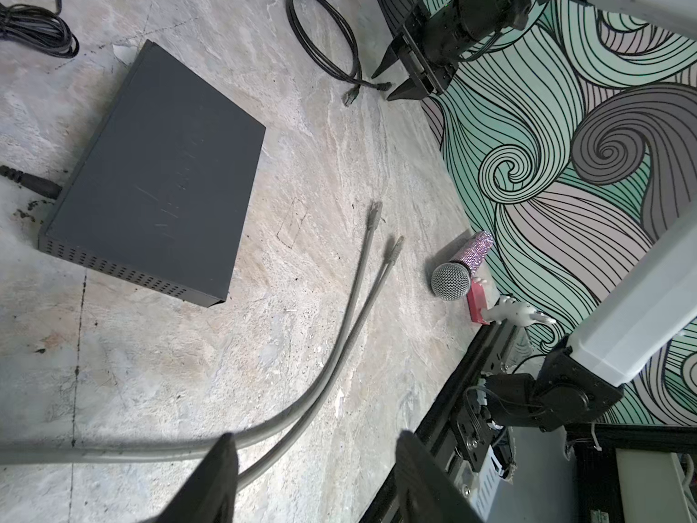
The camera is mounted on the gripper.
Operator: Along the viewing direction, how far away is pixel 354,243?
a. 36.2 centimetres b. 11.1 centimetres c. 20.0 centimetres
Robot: a
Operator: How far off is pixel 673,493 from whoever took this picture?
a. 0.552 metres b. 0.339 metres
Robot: a
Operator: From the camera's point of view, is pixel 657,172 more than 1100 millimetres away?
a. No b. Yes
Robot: a
